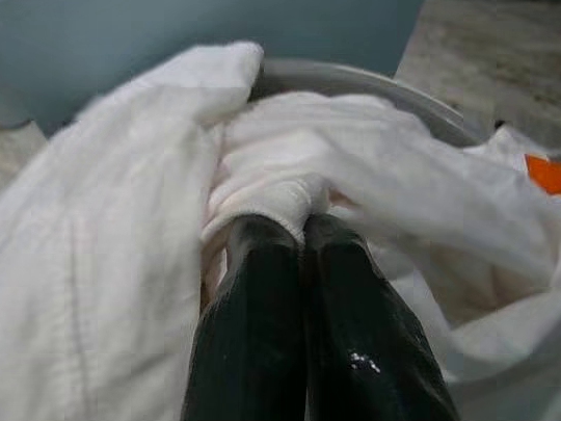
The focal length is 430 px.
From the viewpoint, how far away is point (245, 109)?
0.237 metres

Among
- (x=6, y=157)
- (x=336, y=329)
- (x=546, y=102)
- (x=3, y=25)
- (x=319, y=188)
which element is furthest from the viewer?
(x=546, y=102)

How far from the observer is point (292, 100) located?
0.822 feet

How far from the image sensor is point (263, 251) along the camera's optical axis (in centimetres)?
7.2

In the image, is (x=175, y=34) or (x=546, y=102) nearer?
(x=175, y=34)

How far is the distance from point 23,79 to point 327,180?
28.1 centimetres

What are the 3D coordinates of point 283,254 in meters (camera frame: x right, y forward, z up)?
(0.000, 0.073, -0.007)

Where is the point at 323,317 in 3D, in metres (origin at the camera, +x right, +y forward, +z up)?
(0.007, 0.065, -0.016)

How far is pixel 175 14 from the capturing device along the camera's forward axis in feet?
0.981

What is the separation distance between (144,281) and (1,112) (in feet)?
3.653

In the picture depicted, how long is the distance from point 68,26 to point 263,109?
159 millimetres

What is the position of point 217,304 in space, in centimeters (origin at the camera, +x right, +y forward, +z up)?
(-1.0, 6.6, -1.5)

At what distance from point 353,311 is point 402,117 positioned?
196 millimetres

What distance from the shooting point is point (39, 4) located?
0.262m

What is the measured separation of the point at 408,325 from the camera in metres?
0.064

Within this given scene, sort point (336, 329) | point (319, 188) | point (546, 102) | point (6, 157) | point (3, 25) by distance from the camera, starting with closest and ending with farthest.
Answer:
point (336, 329) → point (319, 188) → point (3, 25) → point (6, 157) → point (546, 102)

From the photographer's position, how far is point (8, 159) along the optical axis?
3.152ft

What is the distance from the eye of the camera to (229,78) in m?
0.255

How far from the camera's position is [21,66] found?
28.9 centimetres

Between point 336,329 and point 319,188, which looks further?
point 319,188

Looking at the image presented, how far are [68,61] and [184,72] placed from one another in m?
0.097

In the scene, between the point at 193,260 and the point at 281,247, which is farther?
the point at 193,260
